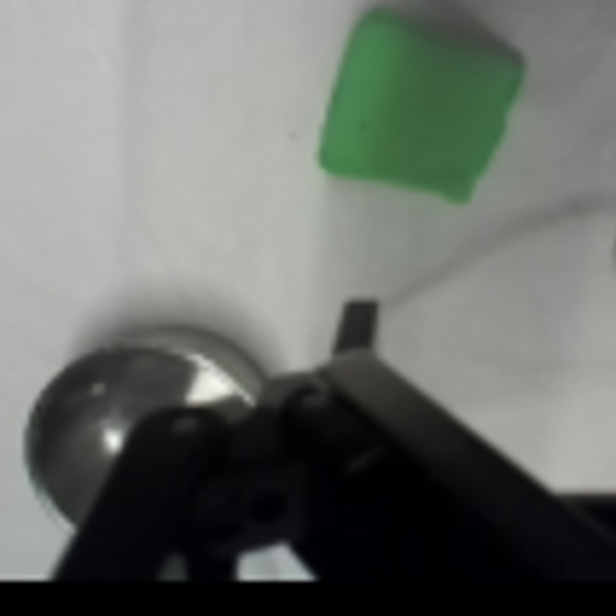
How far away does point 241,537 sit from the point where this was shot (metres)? Roughly 0.108m from the viewpoint.
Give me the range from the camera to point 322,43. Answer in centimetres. Roughly 36.4cm.
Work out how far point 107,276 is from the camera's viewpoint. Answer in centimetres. Approximately 43.2cm.
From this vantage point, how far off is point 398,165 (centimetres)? I'd estimate 33.9cm.
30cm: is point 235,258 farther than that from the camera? yes
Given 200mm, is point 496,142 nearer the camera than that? no
